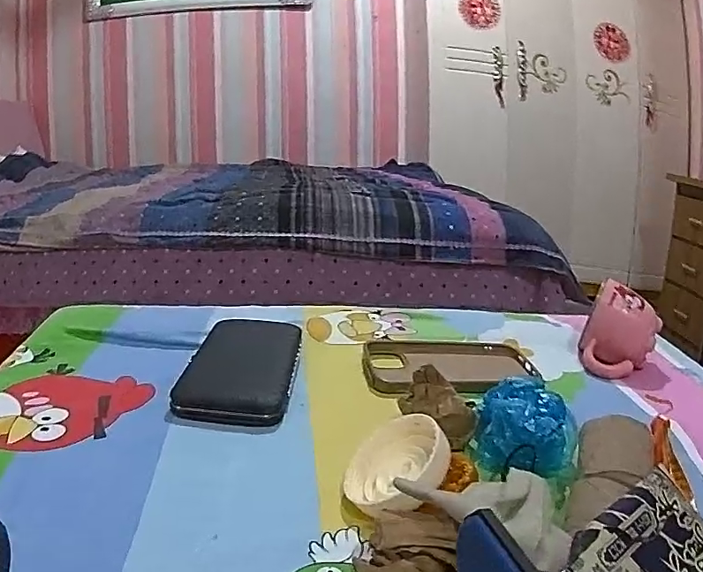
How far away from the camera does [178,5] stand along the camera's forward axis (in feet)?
9.30

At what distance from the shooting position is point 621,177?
104.84 inches

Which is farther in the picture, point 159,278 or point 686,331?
point 686,331

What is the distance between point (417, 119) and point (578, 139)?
0.97 meters

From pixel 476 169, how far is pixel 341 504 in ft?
8.22

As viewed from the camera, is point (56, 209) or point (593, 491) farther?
point (56, 209)

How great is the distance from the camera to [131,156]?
3.04 meters

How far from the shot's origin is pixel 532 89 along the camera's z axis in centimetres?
253.3

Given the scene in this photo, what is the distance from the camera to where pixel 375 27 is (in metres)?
2.98

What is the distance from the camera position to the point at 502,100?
2.54 metres

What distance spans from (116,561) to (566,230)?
2818mm

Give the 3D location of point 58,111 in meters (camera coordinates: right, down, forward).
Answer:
(-1.725, -1.142, 2.910)

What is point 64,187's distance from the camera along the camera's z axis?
1.61 m

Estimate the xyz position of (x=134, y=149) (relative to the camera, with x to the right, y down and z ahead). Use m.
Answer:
(-1.254, -0.850, 3.032)

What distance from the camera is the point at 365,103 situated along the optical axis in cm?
309.1

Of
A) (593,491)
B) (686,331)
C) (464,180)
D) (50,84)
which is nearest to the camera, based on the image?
(593,491)

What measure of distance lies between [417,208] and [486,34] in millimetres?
1669

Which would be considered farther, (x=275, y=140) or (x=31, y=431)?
(x=275, y=140)

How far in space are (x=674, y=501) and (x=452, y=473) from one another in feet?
0.40

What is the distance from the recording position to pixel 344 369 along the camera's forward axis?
1.485 ft

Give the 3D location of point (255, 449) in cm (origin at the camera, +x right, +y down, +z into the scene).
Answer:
(-5.8, 10.1, 32.6)

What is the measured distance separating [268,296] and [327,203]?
0.860ft

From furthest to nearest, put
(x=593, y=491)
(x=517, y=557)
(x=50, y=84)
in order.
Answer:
(x=50, y=84) → (x=593, y=491) → (x=517, y=557)
